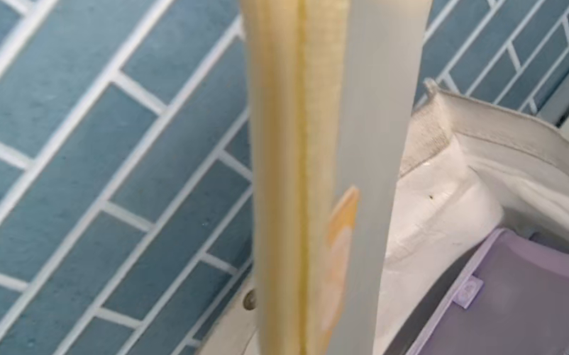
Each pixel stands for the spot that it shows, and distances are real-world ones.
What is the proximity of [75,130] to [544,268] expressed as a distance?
0.27 metres

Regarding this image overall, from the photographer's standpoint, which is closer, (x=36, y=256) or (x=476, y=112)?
(x=476, y=112)

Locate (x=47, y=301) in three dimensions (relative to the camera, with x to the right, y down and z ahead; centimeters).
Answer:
(-14.2, 6.9, 29.8)

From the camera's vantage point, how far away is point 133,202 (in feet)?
0.96

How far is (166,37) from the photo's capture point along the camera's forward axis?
0.26 m

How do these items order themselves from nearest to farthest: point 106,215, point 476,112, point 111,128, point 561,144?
1. point 561,144
2. point 476,112
3. point 111,128
4. point 106,215

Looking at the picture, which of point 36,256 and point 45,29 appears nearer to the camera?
point 45,29

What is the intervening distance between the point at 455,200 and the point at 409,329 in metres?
0.10

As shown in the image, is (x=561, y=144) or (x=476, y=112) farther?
(x=476, y=112)

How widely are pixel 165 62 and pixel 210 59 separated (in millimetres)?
25

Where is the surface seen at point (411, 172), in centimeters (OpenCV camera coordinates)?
(7.0, -0.2, 25.9)

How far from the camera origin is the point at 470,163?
0.871 ft

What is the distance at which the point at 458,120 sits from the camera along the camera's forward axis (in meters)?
0.24

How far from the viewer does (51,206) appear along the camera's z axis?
27.0 centimetres

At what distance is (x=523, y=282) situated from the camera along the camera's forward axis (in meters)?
0.27

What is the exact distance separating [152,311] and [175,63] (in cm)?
16.6

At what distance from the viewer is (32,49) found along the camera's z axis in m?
0.23

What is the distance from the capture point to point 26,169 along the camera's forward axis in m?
0.26

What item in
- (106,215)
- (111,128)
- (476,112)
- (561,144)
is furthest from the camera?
(106,215)

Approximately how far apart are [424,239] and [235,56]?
0.513 ft

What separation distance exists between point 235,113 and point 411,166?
11.2 centimetres

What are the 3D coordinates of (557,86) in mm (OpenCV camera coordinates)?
(270, -84, 454)

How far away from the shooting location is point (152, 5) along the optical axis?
24.5 cm
